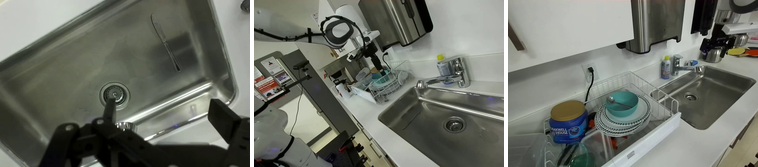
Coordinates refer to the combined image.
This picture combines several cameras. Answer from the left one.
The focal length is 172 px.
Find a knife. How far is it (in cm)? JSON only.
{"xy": [167, 43], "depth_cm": 58.2}
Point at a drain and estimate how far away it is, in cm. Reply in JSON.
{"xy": [115, 94], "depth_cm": 65.5}
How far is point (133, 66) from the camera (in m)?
0.611
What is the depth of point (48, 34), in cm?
42.1
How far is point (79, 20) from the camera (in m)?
0.425
